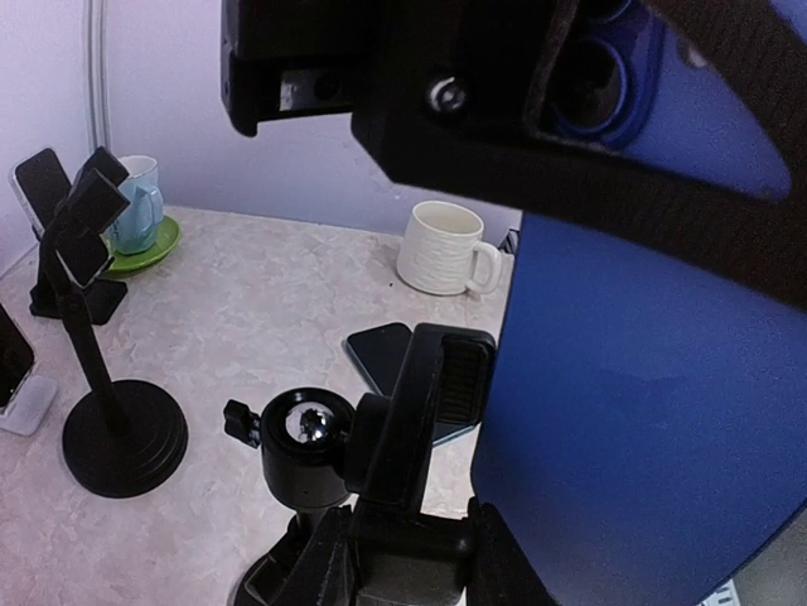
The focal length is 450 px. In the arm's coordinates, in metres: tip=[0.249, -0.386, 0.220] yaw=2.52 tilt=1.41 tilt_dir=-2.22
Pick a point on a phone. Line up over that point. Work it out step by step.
Phone: pixel (376, 350)
Where the gripper would land: (410, 524)
Offset right in the picture ≈ 0.003 m
Offset up in the picture ≈ 0.286 m
Picture right, in the arm's axes = (cos(yaw), sin(yaw)) = (cos(2.52), sin(2.52)) = (-0.813, 0.582)
Picture up, in the arm's axes = (-sin(yaw), cos(yaw)) = (-0.582, -0.813)
Move = offset right × picture right + offset up × picture up = 0.003 × (-0.813, 0.582) + 0.286 × (-0.582, -0.813) = (-0.169, -0.231) m
Target = tip + move = (0.249, -0.386) + (-0.169, -0.231) = (0.080, -0.617) m
Length of the move = √((-0.169)² + (-0.231)²) = 0.286 m
Already lined up (within 0.02 m)? 0.286 ≥ 0.02, so no
